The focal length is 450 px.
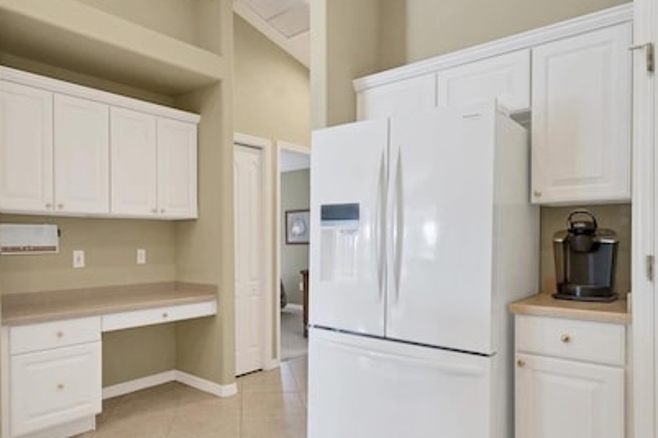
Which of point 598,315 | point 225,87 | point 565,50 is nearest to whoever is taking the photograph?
point 598,315

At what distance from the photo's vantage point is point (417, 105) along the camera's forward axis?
2782mm

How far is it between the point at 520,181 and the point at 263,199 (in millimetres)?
2488

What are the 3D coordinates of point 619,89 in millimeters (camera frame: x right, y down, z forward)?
(1254, -564, 2292)

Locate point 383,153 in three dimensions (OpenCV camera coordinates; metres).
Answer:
(0.24, -0.31, 2.24)

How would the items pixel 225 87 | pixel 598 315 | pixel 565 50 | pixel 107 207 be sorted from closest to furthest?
pixel 598 315 < pixel 565 50 < pixel 107 207 < pixel 225 87

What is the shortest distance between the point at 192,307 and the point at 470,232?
6.93 feet

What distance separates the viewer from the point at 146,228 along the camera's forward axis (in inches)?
137

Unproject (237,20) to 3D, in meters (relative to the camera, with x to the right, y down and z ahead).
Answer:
(-0.87, -1.82, 4.16)

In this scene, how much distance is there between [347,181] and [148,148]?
5.47 feet

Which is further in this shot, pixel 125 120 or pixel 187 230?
pixel 187 230

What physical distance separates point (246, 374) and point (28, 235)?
2.25 metres

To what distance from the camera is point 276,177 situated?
14.4ft

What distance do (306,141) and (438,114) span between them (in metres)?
2.85

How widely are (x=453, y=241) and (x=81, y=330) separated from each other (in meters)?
2.19

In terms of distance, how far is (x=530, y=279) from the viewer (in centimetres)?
247

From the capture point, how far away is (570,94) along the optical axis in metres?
2.40

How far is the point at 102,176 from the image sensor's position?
2.86 meters

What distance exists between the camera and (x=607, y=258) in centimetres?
227

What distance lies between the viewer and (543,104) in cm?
246

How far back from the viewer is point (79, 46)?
2683mm

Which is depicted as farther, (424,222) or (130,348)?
(130,348)
